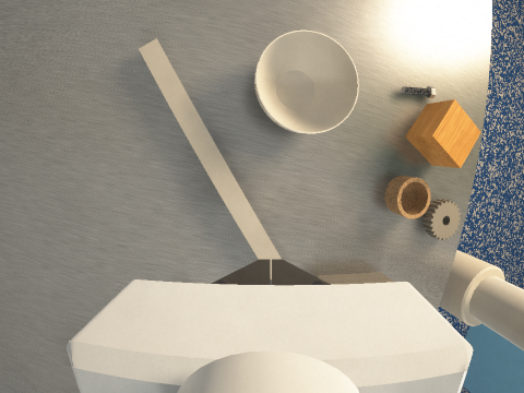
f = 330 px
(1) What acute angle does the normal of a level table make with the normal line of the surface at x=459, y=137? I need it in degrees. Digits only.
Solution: 0
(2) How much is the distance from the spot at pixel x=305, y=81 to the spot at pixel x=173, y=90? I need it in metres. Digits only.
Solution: 0.13
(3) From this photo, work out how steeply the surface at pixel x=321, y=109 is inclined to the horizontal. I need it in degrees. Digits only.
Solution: 44
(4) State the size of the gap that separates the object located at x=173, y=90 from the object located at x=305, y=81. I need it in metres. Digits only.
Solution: 0.05
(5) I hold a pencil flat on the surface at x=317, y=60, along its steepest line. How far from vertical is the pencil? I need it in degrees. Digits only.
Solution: 41
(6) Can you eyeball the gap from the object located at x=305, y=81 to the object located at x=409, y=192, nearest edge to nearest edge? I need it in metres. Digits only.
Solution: 0.10
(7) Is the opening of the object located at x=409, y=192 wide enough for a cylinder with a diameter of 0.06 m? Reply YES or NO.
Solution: NO
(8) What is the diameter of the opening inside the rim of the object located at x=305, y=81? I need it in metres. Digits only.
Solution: 0.09
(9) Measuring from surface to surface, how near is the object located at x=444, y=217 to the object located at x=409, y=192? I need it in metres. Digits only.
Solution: 0.02
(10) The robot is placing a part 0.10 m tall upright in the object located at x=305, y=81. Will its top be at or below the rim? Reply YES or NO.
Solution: NO
